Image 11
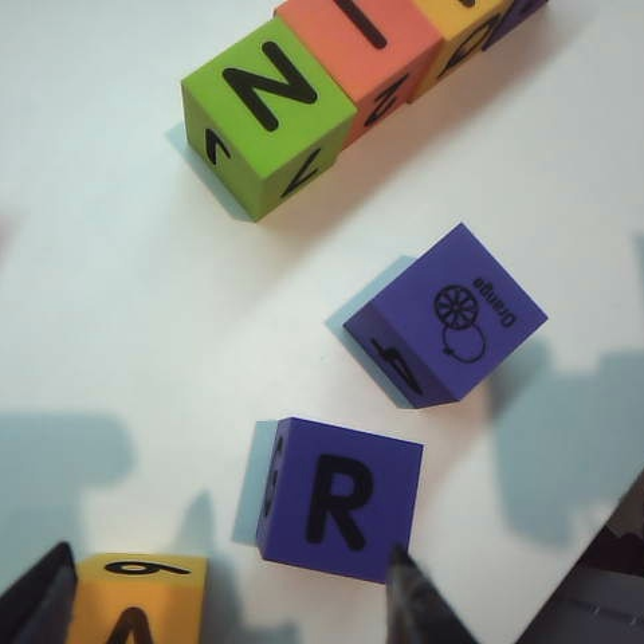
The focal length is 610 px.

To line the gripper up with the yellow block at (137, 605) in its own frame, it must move 10.0 cm down.
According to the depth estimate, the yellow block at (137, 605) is 20.2 cm from the camera.
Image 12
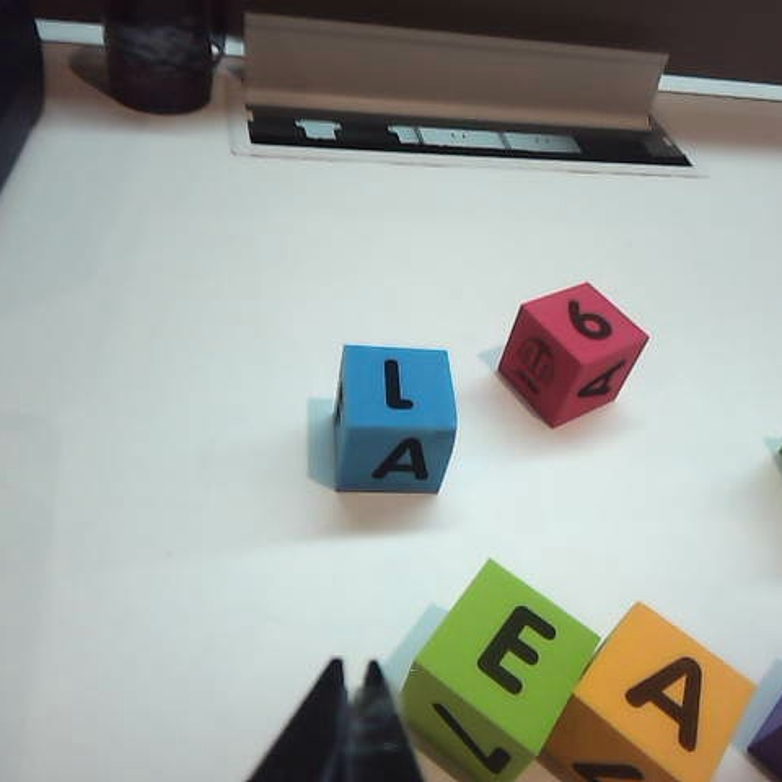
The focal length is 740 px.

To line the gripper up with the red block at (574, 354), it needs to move 8.2 cm to the right.
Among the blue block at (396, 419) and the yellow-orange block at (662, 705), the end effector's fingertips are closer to the yellow-orange block.
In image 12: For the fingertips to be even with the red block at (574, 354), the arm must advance 27.1 cm.
